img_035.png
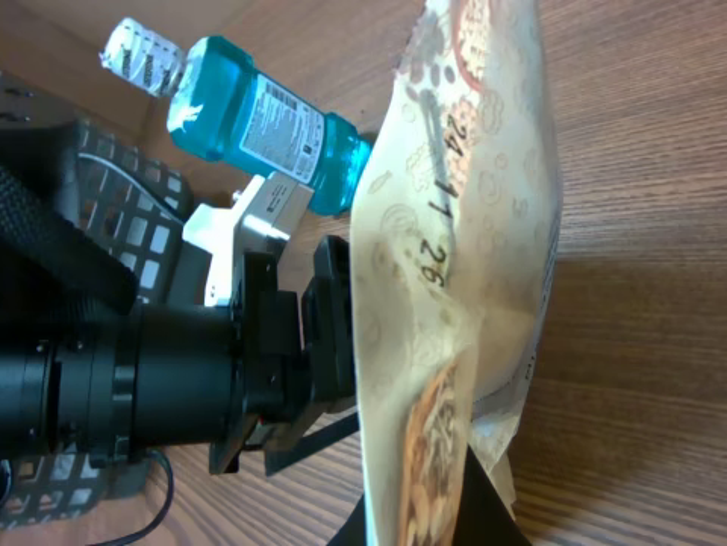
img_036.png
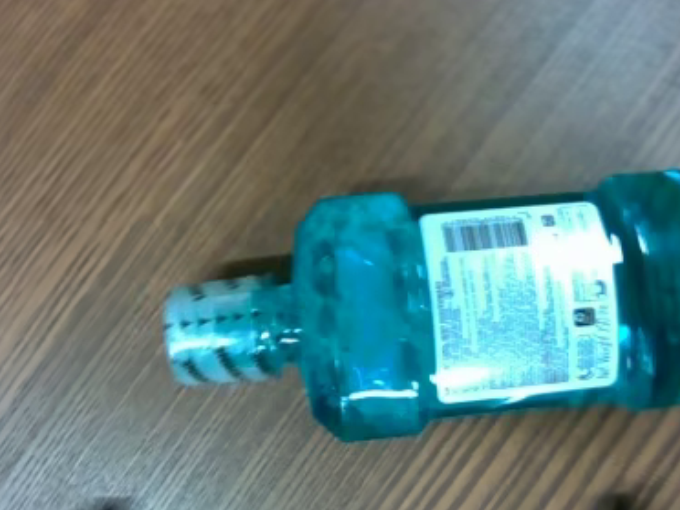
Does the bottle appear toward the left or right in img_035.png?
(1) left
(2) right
(1)
